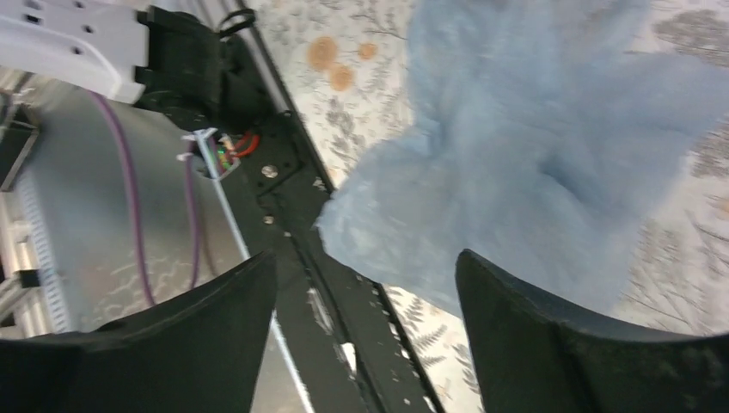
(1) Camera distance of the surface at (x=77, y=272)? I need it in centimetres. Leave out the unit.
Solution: 54.6
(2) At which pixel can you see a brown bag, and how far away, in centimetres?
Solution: No brown bag in this image
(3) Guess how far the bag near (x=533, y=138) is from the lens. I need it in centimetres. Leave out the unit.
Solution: 30.4
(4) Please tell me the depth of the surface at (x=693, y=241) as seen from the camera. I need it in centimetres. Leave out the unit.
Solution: 27.3
